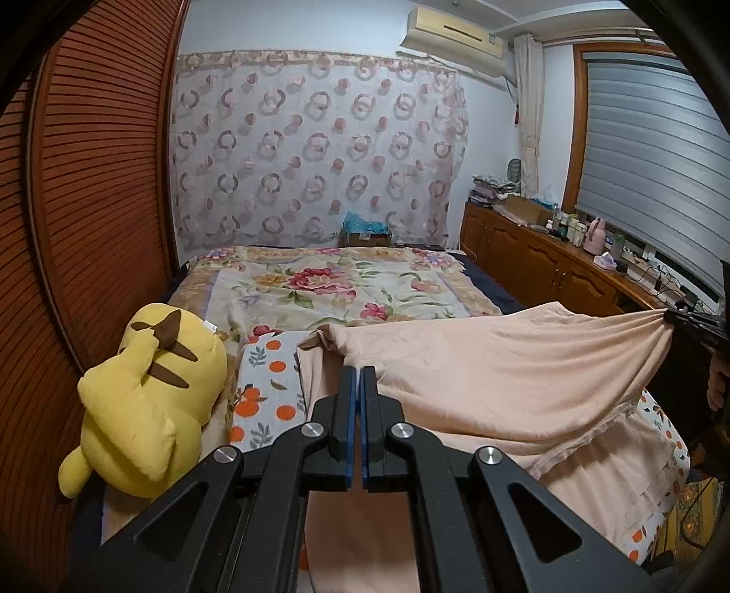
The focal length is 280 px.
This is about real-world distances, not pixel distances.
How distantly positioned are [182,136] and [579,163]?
9.329 ft

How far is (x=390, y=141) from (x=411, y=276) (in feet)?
3.946

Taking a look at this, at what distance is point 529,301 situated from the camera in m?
1.563

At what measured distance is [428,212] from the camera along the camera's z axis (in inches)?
83.83

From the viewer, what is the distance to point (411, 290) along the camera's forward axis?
114.7cm

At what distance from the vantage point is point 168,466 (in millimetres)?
311

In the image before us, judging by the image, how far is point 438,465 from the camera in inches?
2.55

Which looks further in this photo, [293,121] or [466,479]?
[293,121]

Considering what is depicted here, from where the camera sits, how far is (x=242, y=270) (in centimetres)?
115.7

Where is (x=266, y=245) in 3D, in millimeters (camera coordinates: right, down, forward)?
(-678, -464, 2011)

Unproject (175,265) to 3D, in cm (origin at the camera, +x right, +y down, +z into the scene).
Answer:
(-81.8, -19.1, 107.6)

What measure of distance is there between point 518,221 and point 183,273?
2.015 meters

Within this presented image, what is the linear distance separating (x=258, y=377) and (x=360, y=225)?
1.843m

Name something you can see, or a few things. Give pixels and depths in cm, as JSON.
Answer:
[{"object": "yellow plush toy", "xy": [146, 402], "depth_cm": 31.9}, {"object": "peach cloth", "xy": [502, 365], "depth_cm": 23.6}, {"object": "orange-print sheet", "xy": [274, 388], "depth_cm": 30.9}]

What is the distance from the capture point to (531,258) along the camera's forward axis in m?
1.542

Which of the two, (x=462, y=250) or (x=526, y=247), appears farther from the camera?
(x=462, y=250)

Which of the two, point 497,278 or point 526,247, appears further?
point 497,278

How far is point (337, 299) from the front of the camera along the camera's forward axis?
1.020 metres
